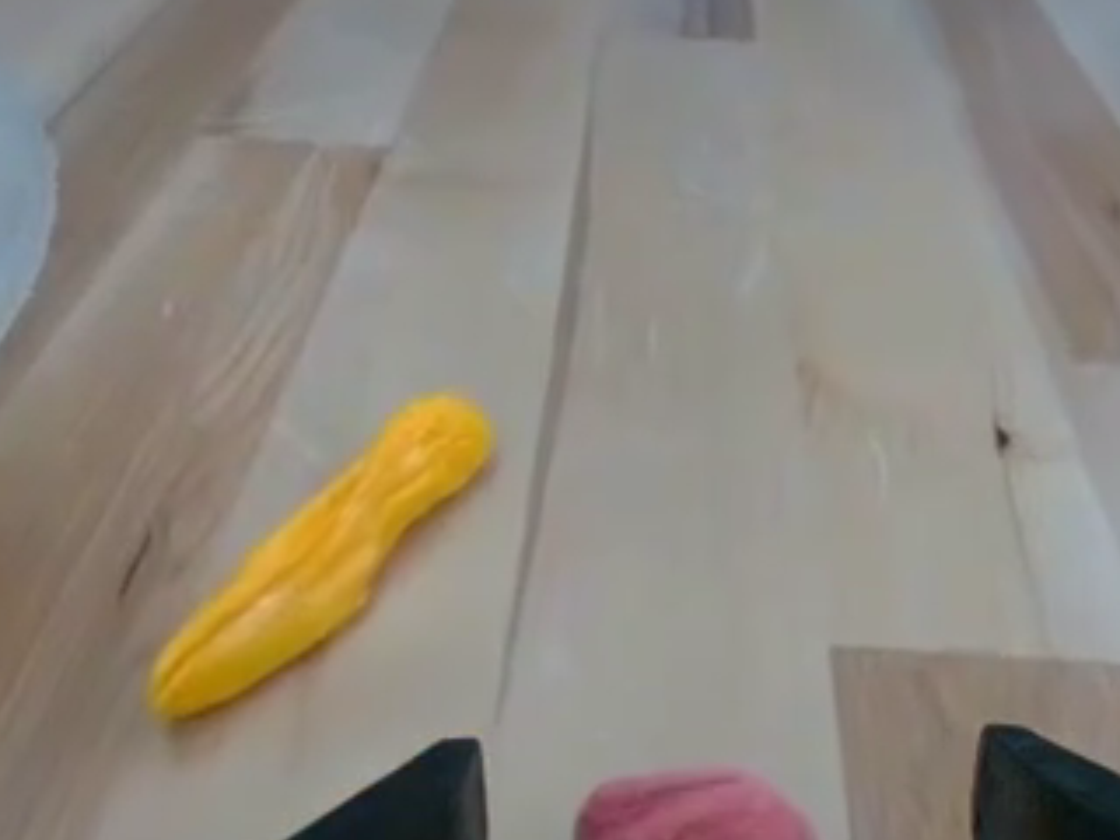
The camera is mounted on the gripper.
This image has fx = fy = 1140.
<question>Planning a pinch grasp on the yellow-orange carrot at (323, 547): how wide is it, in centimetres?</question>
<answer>1.7</answer>
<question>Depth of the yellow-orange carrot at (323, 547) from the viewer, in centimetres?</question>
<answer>15.6</answer>
